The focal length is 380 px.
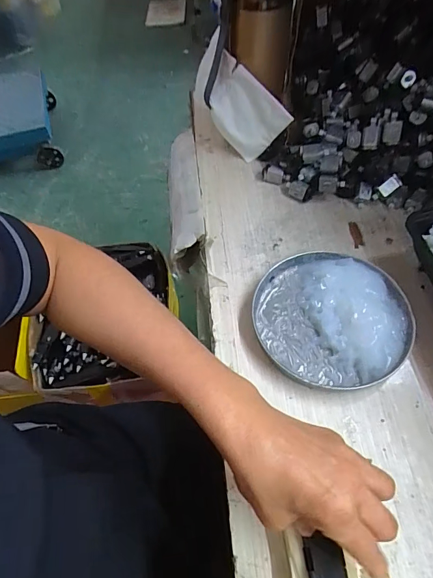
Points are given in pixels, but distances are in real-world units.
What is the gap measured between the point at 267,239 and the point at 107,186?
1.255 meters

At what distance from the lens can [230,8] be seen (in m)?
0.395

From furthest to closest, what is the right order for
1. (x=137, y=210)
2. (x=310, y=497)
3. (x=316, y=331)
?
(x=137, y=210) → (x=316, y=331) → (x=310, y=497)

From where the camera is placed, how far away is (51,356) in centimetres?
67.4

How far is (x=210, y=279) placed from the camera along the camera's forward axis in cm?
41.1

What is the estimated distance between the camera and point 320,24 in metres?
0.518

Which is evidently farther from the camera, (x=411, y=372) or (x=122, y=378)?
(x=122, y=378)

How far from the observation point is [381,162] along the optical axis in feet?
1.451

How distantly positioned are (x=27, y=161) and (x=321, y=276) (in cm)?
163.8

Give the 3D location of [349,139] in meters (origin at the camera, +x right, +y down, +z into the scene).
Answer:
(0.148, -0.167, 0.445)

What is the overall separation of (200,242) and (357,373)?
8.46 inches

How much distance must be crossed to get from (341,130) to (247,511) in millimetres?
413

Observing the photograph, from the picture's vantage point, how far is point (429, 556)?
0.895 feet

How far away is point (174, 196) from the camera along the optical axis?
49.7 cm

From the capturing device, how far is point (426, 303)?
1.281ft

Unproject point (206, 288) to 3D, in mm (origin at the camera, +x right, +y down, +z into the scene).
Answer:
(-11, 0, 409)

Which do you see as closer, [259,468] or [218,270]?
[259,468]

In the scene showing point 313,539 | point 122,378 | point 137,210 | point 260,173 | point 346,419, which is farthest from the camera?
point 137,210

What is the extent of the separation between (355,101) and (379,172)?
9.3 cm

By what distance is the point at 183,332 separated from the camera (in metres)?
0.276

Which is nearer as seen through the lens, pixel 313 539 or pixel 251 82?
pixel 313 539

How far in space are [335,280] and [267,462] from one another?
0.714 feet

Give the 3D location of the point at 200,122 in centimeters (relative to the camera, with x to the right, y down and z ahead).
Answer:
(-2.2, -22.3, 52.9)
